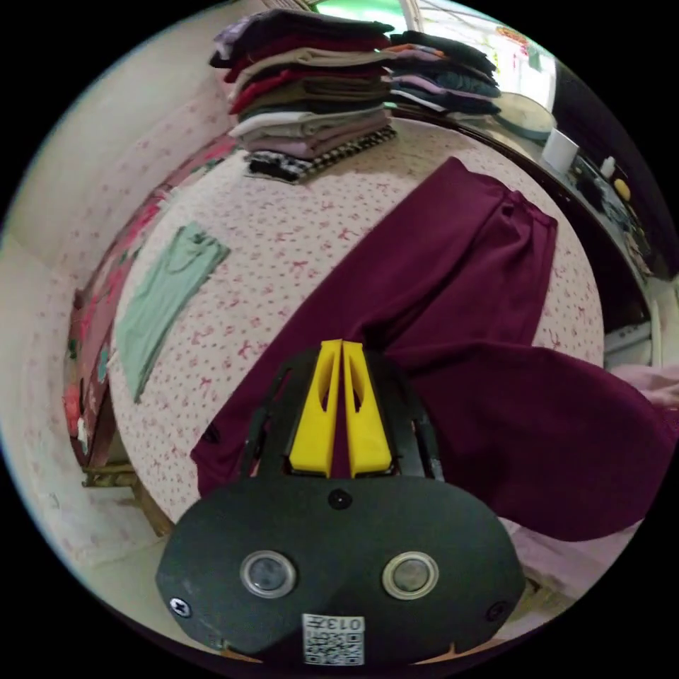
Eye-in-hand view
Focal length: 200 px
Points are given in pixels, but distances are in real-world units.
[INFO] straight-line distance the spot at column 171, row 419 to the spot at column 210, row 378: 115 millimetres
[INFO] lens-to-spot at column 461, row 191 distance: 239 millimetres
[INFO] distance between the spot at column 250, row 358 and the spot at column 300, row 166: 361 millimetres
